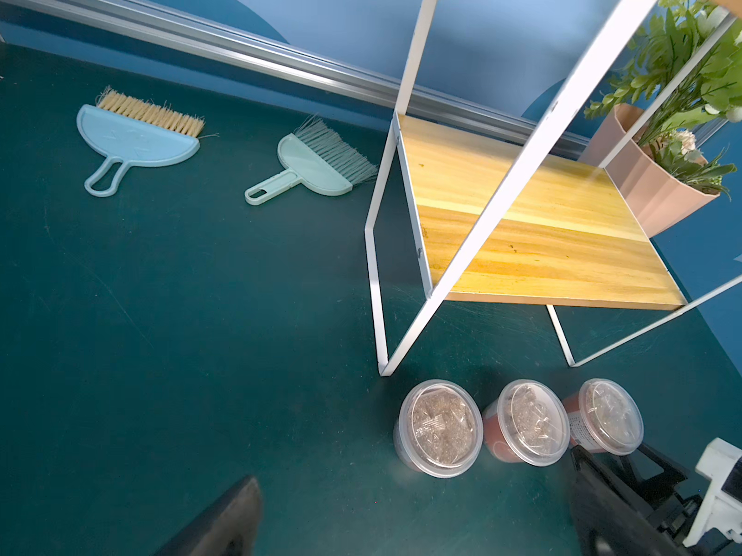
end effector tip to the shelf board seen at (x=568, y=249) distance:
10.1 in.
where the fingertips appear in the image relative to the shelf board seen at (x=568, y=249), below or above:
Below.
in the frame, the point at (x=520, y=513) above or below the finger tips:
Below.
